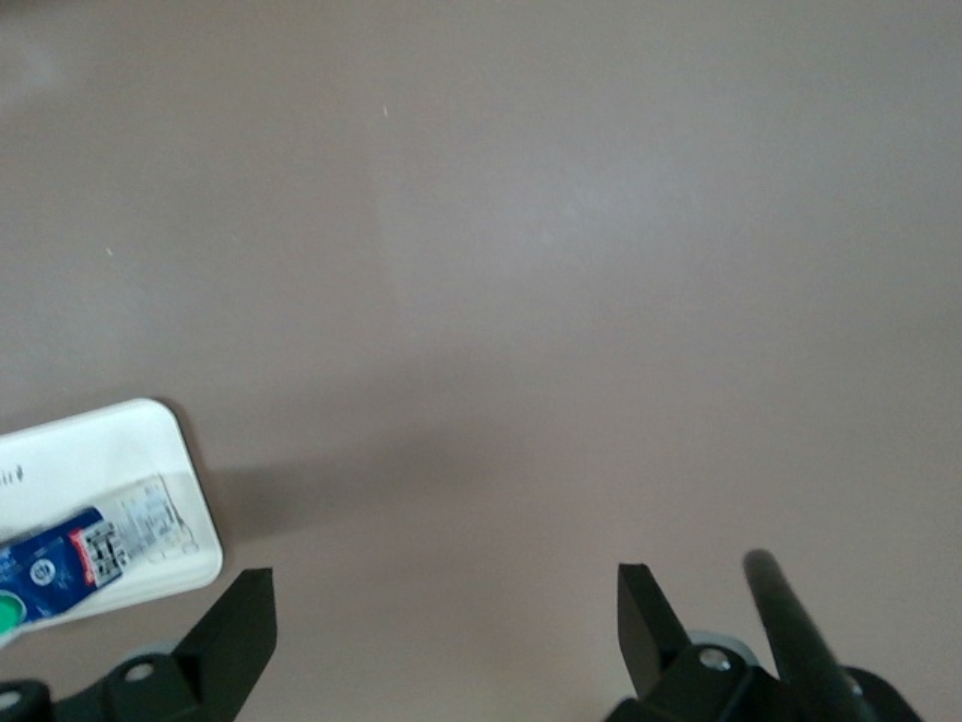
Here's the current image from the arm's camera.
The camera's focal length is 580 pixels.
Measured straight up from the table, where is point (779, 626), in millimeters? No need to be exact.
512 mm
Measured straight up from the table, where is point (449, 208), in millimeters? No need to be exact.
0 mm
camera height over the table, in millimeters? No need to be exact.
618 mm
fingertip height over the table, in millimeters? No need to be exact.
465 mm
